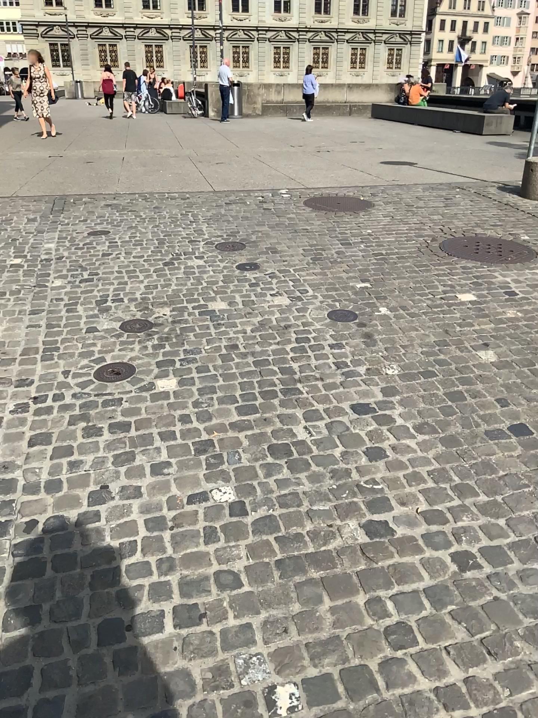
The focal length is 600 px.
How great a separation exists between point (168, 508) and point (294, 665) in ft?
2.41

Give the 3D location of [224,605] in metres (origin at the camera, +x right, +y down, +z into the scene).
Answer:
(-0.13, 0.75, 1.76)

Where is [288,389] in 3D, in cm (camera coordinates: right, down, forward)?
(10, 18, 283)

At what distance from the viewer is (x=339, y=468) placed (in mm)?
2324

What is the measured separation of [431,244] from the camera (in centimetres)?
483

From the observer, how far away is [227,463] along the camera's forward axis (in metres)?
2.35

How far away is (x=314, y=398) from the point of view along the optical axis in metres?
2.76

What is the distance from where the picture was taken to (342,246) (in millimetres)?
4727

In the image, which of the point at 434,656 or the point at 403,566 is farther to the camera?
the point at 403,566

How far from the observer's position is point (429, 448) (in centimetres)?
243

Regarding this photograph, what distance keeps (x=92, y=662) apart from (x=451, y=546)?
3.76ft

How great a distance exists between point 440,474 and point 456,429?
1.08 feet

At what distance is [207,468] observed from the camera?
2318 mm

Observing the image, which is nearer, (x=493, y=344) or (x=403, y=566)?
(x=403, y=566)

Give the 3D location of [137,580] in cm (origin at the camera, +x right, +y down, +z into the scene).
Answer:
(-40, 70, 184)

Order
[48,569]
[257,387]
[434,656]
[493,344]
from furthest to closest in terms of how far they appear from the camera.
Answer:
1. [493,344]
2. [257,387]
3. [48,569]
4. [434,656]

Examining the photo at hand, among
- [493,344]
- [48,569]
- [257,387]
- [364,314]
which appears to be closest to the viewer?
[48,569]

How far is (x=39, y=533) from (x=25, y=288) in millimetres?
2261

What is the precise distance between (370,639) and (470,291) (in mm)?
2764

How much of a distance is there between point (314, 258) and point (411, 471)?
2485 millimetres

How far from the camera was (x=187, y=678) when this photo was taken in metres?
1.56

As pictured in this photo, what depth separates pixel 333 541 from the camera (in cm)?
199
